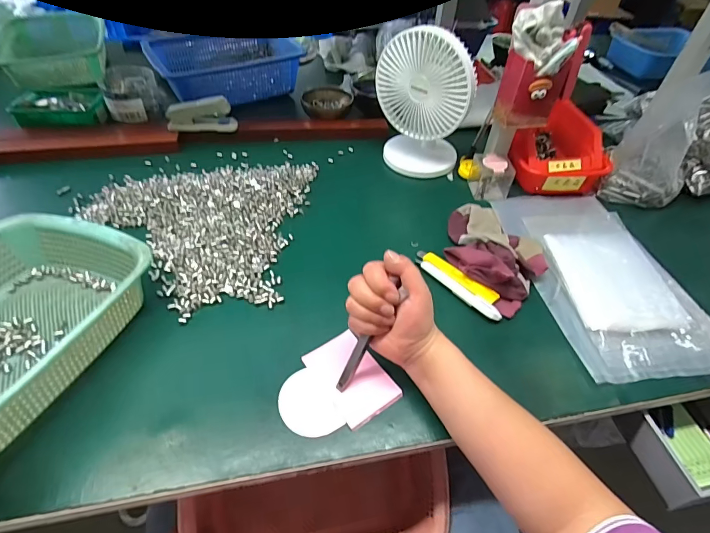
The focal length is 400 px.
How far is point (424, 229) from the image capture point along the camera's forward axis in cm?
63.2

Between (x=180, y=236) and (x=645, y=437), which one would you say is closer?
(x=645, y=437)

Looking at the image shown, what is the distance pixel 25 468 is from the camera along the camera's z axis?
357 millimetres

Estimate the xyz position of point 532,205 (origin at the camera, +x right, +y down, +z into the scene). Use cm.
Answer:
(30.6, -10.4, 68.4)

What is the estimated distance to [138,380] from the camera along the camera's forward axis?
16.66 inches

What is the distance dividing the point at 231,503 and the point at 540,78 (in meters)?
0.702

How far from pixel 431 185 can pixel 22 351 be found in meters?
0.635

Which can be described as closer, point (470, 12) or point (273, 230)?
point (273, 230)

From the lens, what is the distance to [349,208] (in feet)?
2.202

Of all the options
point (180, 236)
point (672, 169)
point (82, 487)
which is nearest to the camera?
point (82, 487)

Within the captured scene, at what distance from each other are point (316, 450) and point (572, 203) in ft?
1.964

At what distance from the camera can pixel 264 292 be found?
515 millimetres

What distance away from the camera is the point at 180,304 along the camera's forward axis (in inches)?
19.56

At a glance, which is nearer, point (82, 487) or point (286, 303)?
point (82, 487)

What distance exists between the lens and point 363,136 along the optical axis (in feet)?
2.689

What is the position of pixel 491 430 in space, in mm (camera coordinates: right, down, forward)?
(122, 147, 355)

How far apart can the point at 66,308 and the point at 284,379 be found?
282 millimetres

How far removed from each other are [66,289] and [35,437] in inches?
7.71

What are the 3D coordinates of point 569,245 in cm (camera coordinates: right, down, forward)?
(30.7, -3.0, 56.7)

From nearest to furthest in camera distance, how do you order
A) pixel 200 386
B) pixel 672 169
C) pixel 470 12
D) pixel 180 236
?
pixel 200 386 < pixel 180 236 < pixel 672 169 < pixel 470 12

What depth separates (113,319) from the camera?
1.449ft

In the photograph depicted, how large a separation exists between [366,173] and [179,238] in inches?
13.68

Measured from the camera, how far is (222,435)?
0.390 m
